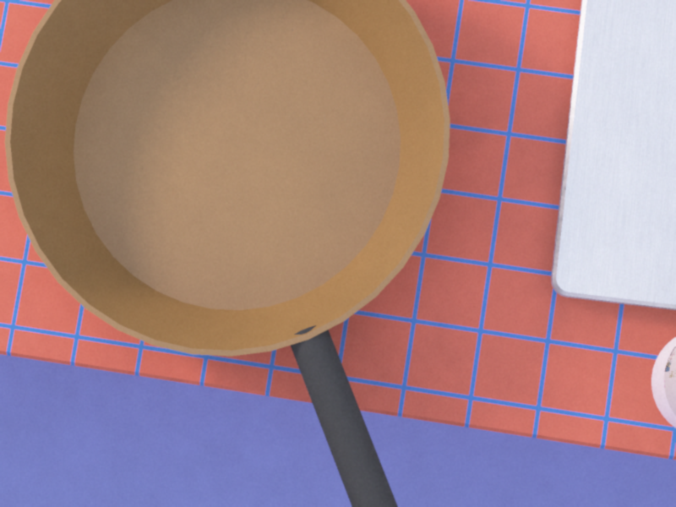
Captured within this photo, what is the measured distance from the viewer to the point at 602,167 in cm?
75.0

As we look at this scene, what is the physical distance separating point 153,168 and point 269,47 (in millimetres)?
95

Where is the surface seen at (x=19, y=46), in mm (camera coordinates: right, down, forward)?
(-184, -120, 793)

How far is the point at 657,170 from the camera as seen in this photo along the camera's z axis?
748 mm

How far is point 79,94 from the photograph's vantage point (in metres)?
0.78

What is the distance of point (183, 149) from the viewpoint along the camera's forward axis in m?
0.78

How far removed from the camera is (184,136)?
2.547ft

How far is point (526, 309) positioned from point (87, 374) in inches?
28.83

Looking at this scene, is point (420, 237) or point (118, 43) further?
point (118, 43)

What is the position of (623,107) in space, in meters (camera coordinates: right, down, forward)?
(0.157, -0.080, 0.753)

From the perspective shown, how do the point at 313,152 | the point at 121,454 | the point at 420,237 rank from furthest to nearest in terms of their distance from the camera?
the point at 121,454 > the point at 313,152 > the point at 420,237

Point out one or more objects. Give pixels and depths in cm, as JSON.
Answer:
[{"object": "pan", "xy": [233, 176], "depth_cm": 77.2}]

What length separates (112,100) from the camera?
0.78m

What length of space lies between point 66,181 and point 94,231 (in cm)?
3.2

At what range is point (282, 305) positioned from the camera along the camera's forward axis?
759 mm

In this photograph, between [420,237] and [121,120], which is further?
[121,120]

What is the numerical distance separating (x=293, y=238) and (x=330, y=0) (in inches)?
5.35

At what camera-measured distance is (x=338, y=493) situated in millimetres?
1360
